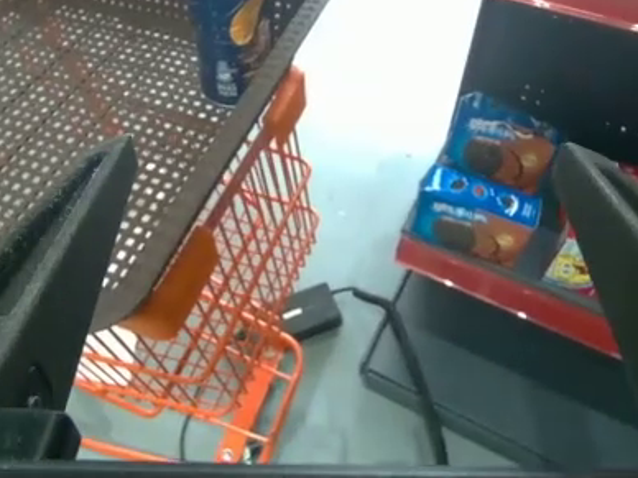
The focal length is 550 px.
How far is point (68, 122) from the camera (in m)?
0.476
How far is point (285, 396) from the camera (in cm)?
101.0
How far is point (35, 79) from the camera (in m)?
0.510
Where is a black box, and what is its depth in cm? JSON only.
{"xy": [328, 309], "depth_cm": 113.8}
